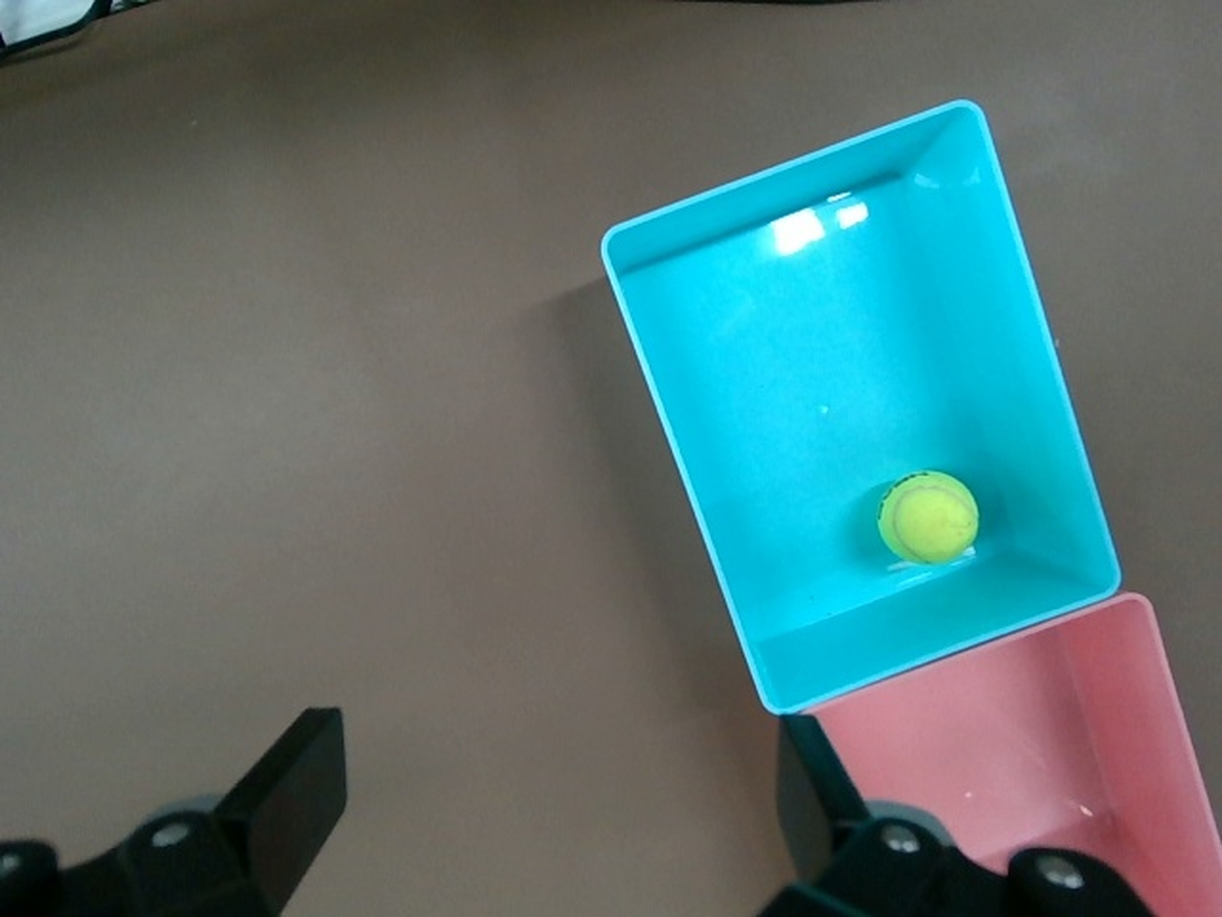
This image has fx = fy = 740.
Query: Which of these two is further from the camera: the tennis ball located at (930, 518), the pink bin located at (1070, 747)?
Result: The pink bin
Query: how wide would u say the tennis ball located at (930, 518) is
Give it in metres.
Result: 0.064 m
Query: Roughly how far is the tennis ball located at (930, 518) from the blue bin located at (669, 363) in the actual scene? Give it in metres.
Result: 0.211 m
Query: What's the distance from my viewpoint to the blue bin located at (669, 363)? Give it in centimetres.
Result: 54.4 cm
